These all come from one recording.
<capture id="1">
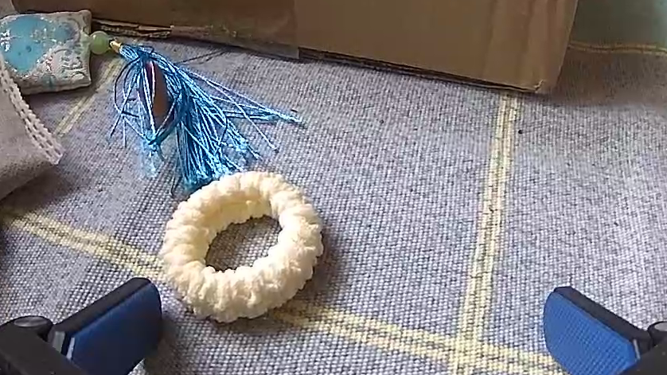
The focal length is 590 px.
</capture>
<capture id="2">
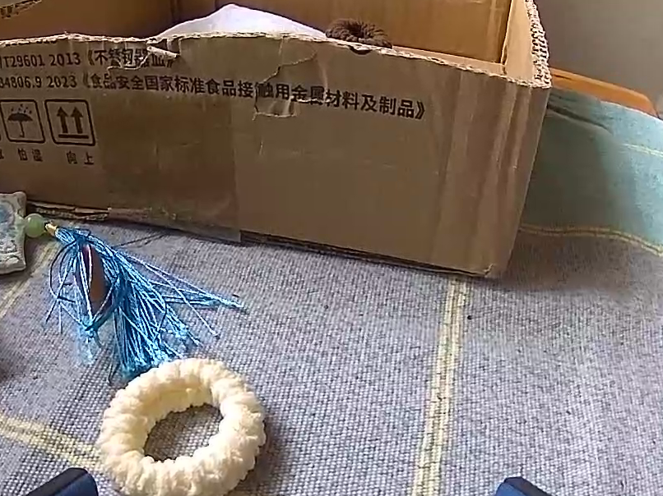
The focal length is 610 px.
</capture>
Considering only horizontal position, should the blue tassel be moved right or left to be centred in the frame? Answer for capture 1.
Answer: right
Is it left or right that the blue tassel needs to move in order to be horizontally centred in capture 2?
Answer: right
